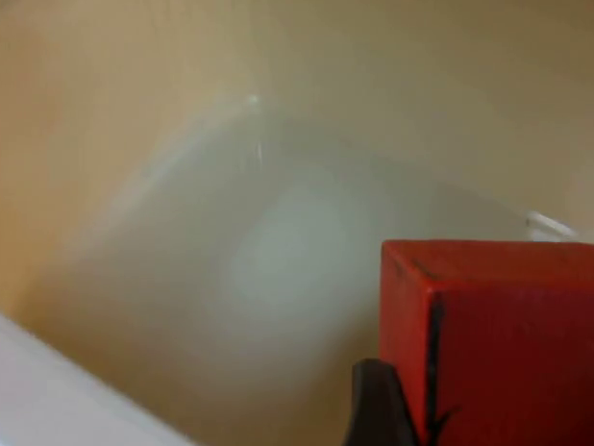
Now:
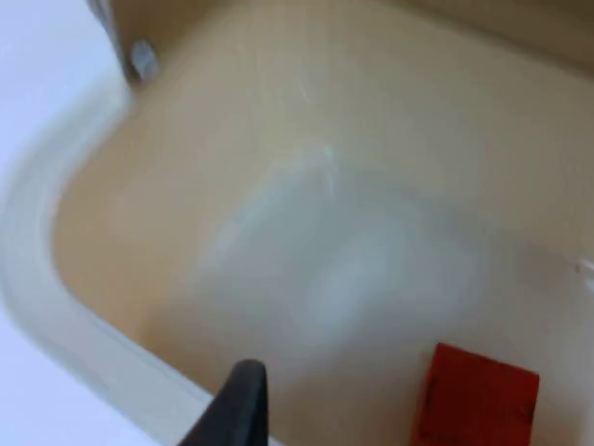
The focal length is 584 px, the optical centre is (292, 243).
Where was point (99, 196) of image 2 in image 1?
out of view
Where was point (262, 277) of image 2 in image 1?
[176, 238]
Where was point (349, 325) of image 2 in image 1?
[279, 291]
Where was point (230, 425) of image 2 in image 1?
on the gripper
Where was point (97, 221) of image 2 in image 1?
out of view
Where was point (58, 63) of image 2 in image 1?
out of view
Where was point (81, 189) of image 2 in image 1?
out of view
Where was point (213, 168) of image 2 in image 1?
[112, 104]
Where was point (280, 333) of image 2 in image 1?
[196, 302]
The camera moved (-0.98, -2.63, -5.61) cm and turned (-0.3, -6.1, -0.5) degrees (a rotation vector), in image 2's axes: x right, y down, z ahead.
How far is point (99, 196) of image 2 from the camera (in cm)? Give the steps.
Match in image 1: out of view, so can't triangulate
Estimated depth ≈ 28.7 cm
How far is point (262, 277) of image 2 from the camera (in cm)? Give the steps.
Match in image 1: (176, 238)
Lens distortion: small
Without the rotation = (176, 238) rotated by (0.3, 6.1, 0.5) degrees = (240, 234)
Parallax in y = 234 - 277 = -43 px
Pixels from centre = 234 - 243 = -9 px
Depth = (focal length × move down - pixels from centre × move ahead) / parallax = (584 × (-2.63) - (-9) × (-5.61)) / (-43) = (-1535.92 - 50.49) / (-43) = -1586.41 / (-43) = 36.9 cm
